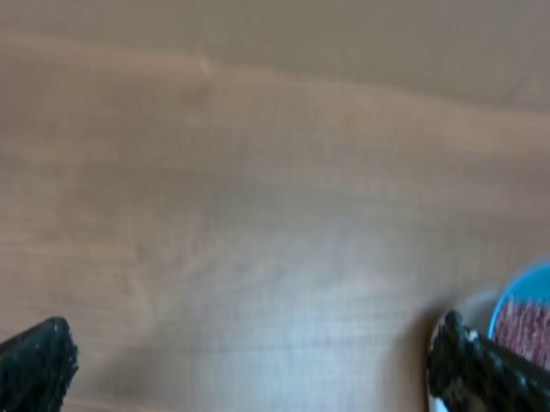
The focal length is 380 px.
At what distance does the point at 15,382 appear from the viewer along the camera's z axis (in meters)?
0.073

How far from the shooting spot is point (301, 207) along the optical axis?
0.378m

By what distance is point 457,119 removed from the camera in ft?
1.513

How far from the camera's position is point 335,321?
33.0cm

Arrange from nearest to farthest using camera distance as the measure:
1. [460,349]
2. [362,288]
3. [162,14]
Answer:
[460,349], [362,288], [162,14]

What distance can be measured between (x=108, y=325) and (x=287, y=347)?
148 millimetres

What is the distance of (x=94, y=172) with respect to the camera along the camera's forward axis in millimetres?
366

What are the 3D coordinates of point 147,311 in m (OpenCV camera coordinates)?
(-0.107, 0.088, 0.313)

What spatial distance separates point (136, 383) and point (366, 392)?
182 millimetres

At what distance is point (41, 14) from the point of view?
0.428m

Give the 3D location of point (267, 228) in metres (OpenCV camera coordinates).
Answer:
(-0.007, 0.021, 0.362)

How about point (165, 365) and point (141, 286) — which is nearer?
point (165, 365)

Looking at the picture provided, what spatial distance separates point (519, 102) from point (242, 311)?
1.428ft

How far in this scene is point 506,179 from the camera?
0.428 m

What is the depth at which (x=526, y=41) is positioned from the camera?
41.5 cm

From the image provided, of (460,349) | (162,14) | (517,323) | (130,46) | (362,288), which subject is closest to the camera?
(460,349)

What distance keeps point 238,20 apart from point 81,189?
0.813 feet

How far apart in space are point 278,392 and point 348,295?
0.102 metres

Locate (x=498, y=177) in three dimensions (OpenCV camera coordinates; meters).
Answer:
(0.247, -0.031, 0.428)

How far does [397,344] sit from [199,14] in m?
0.391

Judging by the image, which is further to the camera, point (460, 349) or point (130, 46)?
point (130, 46)

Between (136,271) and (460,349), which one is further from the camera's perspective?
(136,271)

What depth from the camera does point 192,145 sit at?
15.54 inches
